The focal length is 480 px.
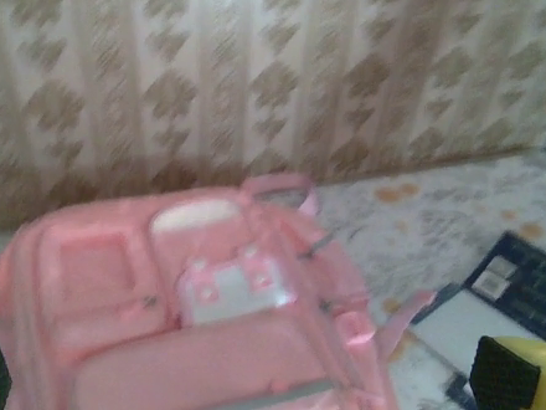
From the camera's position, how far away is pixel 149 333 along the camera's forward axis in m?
0.448

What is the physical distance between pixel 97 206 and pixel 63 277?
104 millimetres

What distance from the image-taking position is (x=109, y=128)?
1.979 feet

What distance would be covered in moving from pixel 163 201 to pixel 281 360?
0.792 ft

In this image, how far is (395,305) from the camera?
23.15 inches

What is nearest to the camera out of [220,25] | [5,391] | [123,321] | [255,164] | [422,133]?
[5,391]

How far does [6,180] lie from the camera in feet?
1.959

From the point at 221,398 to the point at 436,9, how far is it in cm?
56.4

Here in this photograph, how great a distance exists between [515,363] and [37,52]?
22.03 inches

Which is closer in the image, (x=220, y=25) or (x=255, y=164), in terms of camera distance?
(x=220, y=25)

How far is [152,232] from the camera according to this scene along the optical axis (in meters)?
0.541

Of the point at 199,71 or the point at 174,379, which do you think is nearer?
the point at 174,379

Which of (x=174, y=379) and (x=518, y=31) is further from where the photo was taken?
(x=518, y=31)

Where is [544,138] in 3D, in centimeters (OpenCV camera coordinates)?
(49.8, -12.3, 92.6)

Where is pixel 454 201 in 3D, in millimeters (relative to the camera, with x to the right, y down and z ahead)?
(272, -5, 751)

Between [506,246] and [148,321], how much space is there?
18.68 inches

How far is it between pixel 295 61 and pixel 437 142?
1.061 feet

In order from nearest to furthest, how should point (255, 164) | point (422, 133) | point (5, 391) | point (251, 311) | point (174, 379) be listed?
point (5, 391) < point (174, 379) < point (251, 311) < point (255, 164) < point (422, 133)

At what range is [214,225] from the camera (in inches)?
22.23

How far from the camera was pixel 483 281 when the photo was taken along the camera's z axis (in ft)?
2.042

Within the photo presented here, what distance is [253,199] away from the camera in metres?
0.613

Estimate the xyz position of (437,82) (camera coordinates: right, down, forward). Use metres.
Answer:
(0.248, -0.186, 0.748)

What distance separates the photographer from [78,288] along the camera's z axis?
18.45 inches
